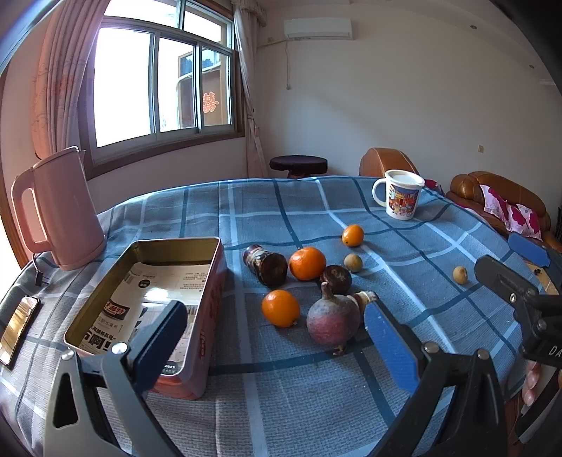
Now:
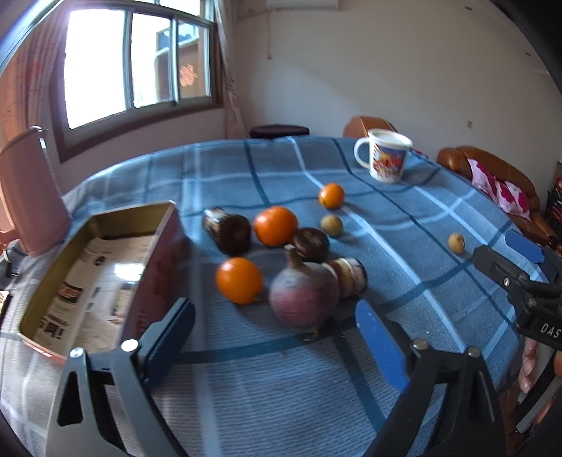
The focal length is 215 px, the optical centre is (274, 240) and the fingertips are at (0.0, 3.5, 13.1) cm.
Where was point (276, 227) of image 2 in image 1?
[308, 265]
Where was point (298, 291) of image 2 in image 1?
[330, 316]
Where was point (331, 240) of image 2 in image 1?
[352, 276]
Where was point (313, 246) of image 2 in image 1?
[338, 281]
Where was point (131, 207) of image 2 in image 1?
[176, 238]
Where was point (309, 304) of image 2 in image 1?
[338, 327]
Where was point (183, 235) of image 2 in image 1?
[226, 267]
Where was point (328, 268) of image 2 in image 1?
[351, 299]
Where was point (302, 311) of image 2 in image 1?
[333, 331]
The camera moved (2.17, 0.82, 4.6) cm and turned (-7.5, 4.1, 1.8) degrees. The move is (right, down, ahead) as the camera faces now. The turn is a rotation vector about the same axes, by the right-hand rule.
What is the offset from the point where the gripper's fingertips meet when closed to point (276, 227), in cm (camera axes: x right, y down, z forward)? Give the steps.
In image 1: (308, 265)
Lens distortion: small
Corrected for the turn = (308, 265) rotated by (7.5, -4.1, -1.8) degrees = (293, 236)
Shift in x = 293 - 276 = 17 px
Pixels from centre = 293 - 274 = 19 px
Depth = (focal length × move right - pixels from centre × move ahead) / shift = (215 × 2.17 - 19 × 4.6) / 17 = (466.55 - 87.4) / 17 = 379.15 / 17 = 22.3 cm
Right of the camera = (x - centre x) × depth / focal length = (276 - 274) × 22.3 / 215 = 0.2 cm
Down from the camera = (y - centre y) × depth / focal length = (227 - 240) × 22.3 / 215 = -1.3 cm
From the fingertips = (right, down, depth) - fingertips = (0.2, -1.3, 22.3) - (0.0, 3.5, 13.1) = (0.2, -4.8, 9.2) cm
Is that point where the fingertips would close? no
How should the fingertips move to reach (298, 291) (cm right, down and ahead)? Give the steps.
In image 1: (330, 316)
Lens distortion: too large to triangulate
Depth by eye ≈ 13.8 cm
Right of the camera = (x - centre x) × depth / focal length = (298 - 274) × 13.8 / 215 = 1.5 cm
Down from the camera = (y - centre y) × depth / focal length = (291 - 240) × 13.8 / 215 = 3.3 cm
From the fingertips = (right, down, depth) - fingertips = (1.5, 3.3, 13.8) - (0.0, 3.5, 13.1) = (1.5, -0.2, 0.7) cm
Is that point where the fingertips would close? maybe
